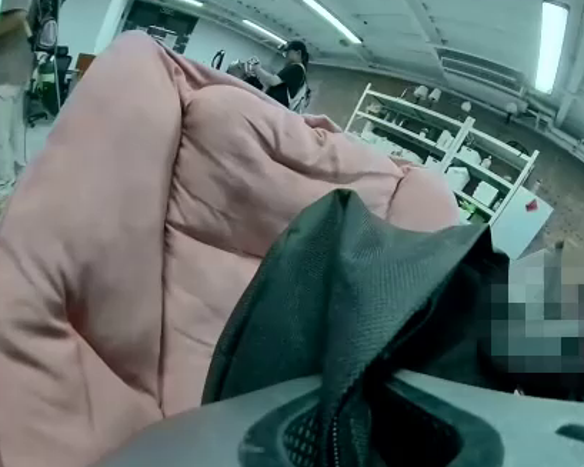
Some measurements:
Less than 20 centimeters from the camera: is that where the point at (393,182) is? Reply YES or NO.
NO
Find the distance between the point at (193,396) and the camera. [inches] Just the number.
9.7
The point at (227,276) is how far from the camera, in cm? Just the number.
30.9
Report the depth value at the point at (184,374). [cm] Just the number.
25.3
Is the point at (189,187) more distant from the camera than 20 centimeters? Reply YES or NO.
YES
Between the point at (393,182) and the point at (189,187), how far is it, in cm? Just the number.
34.2
